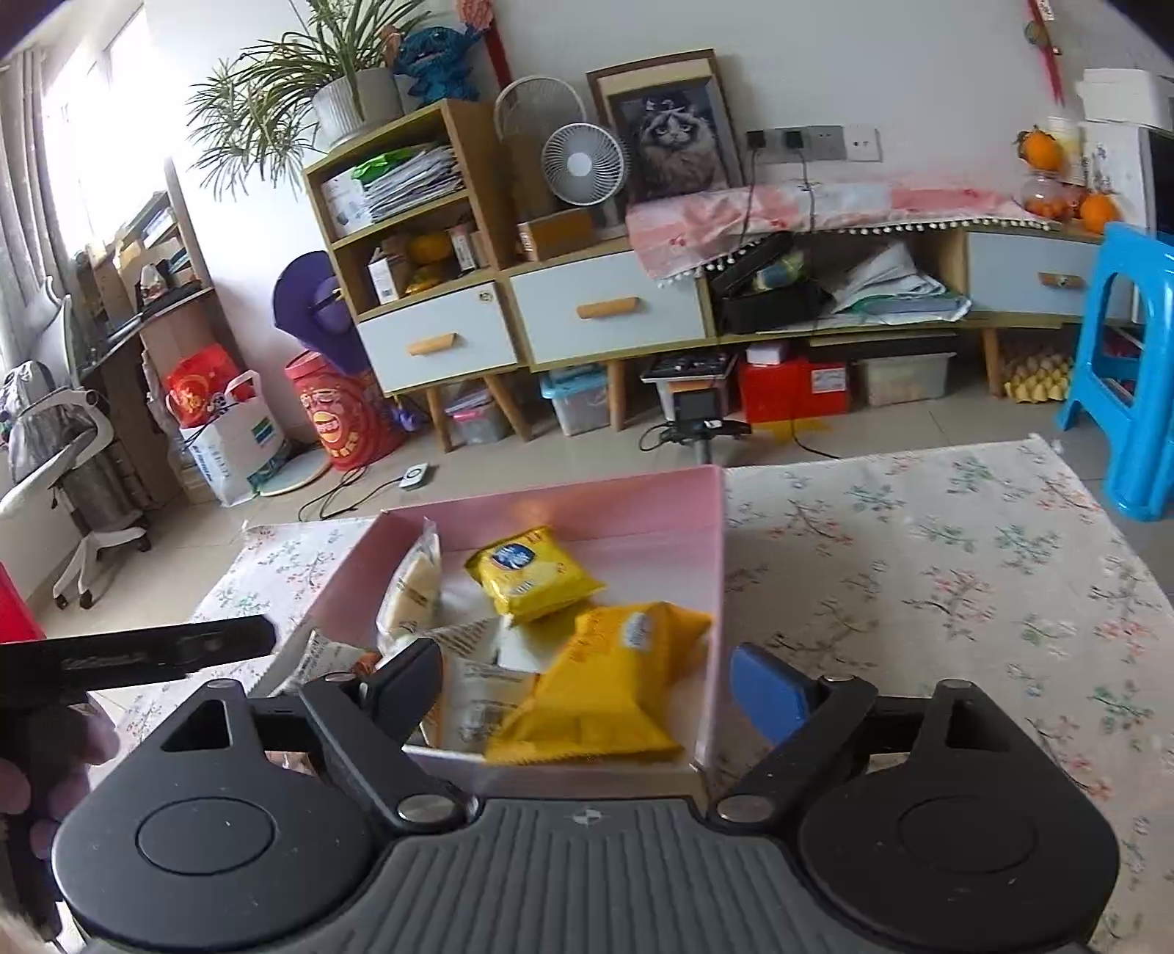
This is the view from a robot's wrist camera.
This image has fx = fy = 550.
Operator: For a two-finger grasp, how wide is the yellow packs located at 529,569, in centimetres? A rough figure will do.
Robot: 5 centimetres
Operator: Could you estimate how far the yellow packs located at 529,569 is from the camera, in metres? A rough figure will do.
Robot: 0.32 metres
